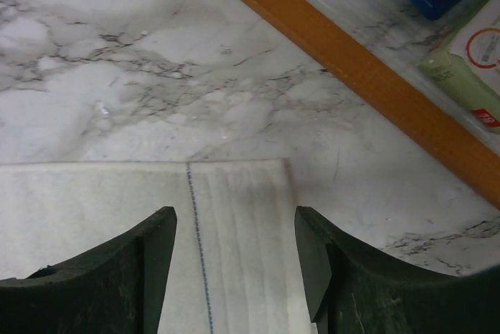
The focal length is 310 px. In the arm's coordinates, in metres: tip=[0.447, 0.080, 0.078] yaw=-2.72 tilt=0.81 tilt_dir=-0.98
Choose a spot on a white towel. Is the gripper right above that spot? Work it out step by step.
White towel: pixel (32, 214)
Going straight down, the gripper lands at: (253, 194)
Gap right in the picture: about -0.172 m
Gap up in the picture: about -0.019 m
Picture right, in the arm's axes = (cos(yaw), sin(yaw)) = (cos(-2.72), sin(-2.72)) = (-0.912, -0.409)
Picture up, in the arm's axes = (-sin(yaw), cos(yaw)) = (0.409, -0.912)
Move = gap right * picture right + gap up * picture up = -0.172 * (-0.912, -0.409) + (-0.019) * (0.409, -0.912) = (0.149, 0.088) m
Target = tip + move = (0.447, 0.080) + (0.149, 0.088) = (0.596, 0.168) m
Length of the move = sqrt(0.149^2 + 0.088^2) = 0.173 m
Lined up (within 0.02 m)? 0.173 >= 0.02, so no
